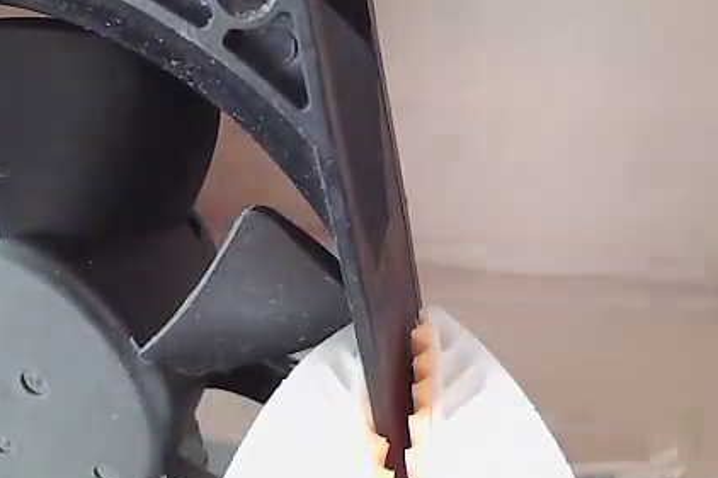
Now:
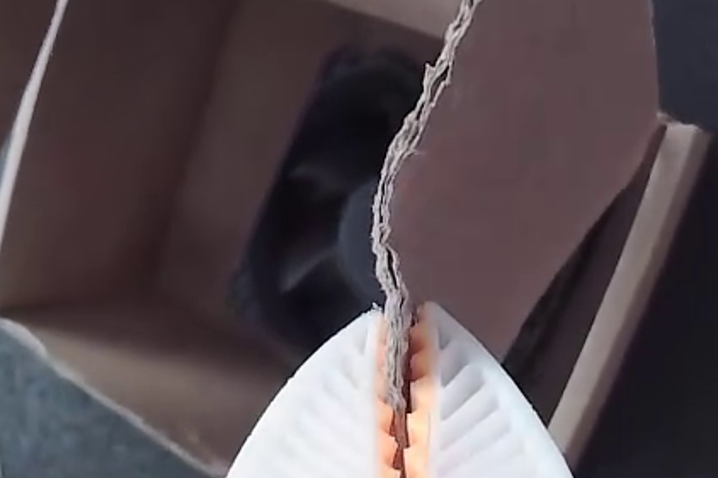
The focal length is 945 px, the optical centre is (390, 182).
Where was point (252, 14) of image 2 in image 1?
out of view
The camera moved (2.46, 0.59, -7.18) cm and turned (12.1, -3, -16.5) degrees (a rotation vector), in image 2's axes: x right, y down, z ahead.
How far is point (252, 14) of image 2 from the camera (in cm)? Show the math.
Same point in image 1: out of view, so can't triangulate
Depth ≈ 33.2 cm
